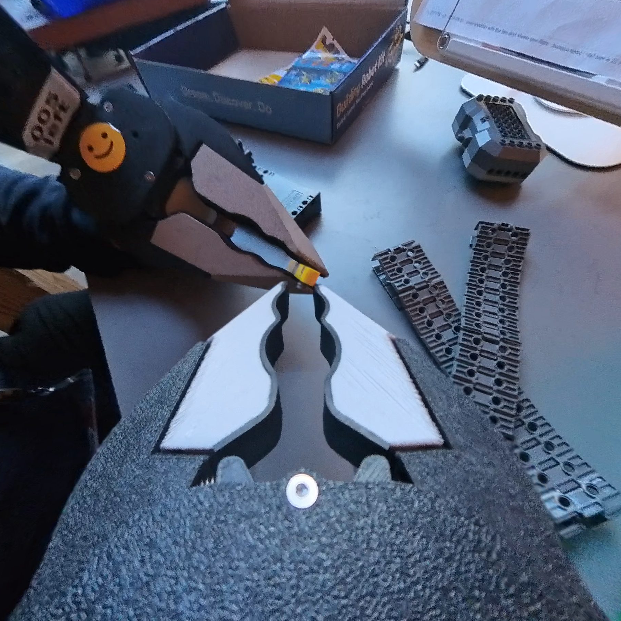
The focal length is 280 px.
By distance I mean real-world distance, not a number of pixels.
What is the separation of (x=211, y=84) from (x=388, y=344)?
16.77 inches

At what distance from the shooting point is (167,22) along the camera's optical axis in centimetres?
54.5

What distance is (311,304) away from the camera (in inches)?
9.32

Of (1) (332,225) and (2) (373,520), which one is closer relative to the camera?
(2) (373,520)

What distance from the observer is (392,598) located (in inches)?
1.54

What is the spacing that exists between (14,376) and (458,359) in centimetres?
44.7

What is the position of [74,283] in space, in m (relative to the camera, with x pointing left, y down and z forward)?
(0.853, -0.096, 0.974)

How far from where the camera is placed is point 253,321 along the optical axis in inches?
4.14

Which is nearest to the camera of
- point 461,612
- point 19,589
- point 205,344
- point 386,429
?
point 461,612

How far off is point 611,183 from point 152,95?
0.59m

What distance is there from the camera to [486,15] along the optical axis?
0.27 meters

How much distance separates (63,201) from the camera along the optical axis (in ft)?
0.77

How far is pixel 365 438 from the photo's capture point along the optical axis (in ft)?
0.21

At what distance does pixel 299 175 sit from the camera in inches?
12.82

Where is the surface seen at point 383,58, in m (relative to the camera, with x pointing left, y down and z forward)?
(-0.095, -0.330, 0.370)

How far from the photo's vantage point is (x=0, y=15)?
3.58 inches

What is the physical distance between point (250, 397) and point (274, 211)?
117mm

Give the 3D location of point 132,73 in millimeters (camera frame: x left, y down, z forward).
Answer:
(336, -447, 520)

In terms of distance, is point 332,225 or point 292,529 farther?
point 332,225

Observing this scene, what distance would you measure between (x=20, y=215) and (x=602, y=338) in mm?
478

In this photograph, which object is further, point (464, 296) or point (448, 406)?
point (464, 296)

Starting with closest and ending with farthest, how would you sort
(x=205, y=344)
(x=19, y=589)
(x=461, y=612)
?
1. (x=461, y=612)
2. (x=205, y=344)
3. (x=19, y=589)

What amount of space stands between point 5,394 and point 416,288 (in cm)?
36.4
